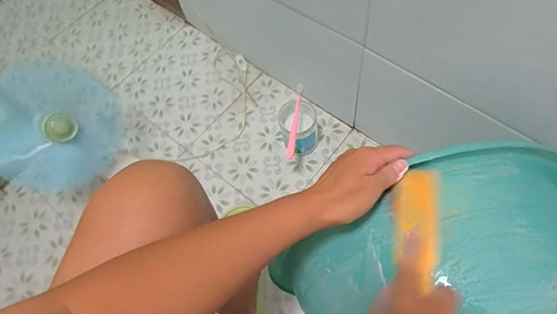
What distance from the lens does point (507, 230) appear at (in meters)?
0.365

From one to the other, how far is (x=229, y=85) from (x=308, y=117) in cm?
26.3

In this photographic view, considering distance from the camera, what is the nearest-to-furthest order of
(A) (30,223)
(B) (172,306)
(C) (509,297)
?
1. (B) (172,306)
2. (C) (509,297)
3. (A) (30,223)

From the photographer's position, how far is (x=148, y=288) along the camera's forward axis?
0.966ft

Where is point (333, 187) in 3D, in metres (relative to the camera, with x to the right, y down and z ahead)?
(0.054, 0.029, 0.356)

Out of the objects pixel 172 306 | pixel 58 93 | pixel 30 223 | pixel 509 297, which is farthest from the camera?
pixel 58 93

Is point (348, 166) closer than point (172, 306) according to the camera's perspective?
No

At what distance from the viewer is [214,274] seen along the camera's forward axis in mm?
313

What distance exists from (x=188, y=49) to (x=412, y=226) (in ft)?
2.968

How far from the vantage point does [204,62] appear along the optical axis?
3.455 feet

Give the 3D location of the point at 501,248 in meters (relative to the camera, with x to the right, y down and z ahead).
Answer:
(0.225, 0.091, 0.356)

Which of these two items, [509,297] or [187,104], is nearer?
[509,297]

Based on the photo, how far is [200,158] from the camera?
93.8cm

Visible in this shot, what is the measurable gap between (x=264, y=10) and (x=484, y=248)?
810 millimetres

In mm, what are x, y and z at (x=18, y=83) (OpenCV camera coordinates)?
(-728, -208, 1098)

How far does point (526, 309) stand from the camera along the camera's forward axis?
1.094 ft

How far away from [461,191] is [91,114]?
948 mm

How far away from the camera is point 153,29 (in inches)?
43.44

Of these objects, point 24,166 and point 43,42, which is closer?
point 24,166

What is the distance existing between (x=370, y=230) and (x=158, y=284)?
221 millimetres

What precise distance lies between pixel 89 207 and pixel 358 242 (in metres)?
0.279

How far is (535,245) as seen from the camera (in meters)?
0.359

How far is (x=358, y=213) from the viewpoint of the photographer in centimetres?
35.2
